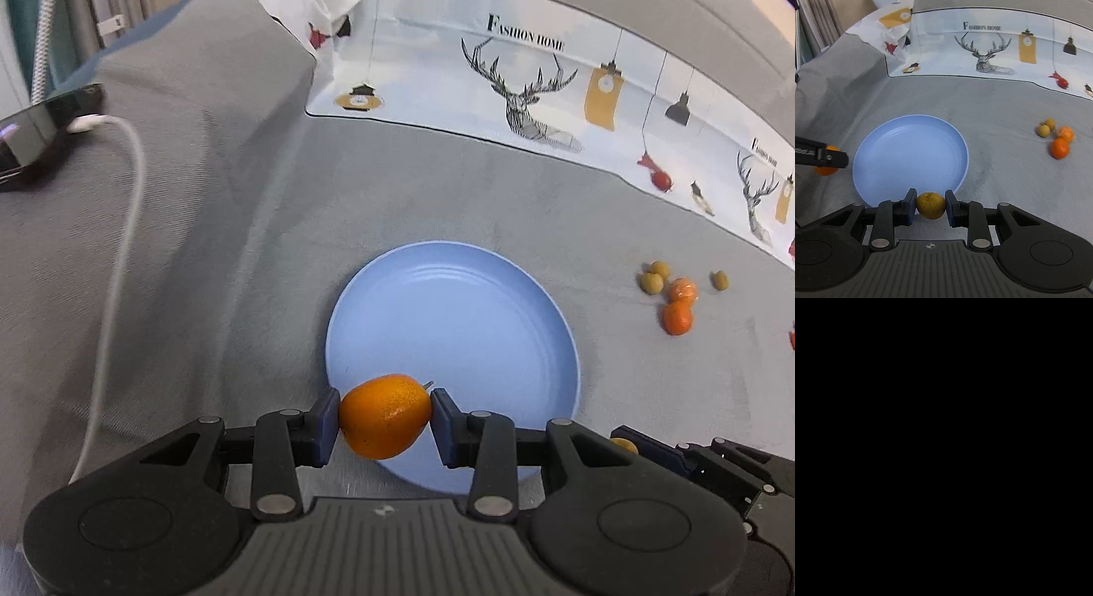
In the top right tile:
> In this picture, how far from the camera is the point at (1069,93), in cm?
It's 37.6 centimetres away.
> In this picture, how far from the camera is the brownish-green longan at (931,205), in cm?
It's 11.7 centimetres away.
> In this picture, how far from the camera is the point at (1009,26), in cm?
It's 41.2 centimetres away.
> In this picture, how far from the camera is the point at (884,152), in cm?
It's 29.4 centimetres away.
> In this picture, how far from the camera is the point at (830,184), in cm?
It's 26.4 centimetres away.
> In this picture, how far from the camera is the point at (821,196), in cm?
It's 25.2 centimetres away.
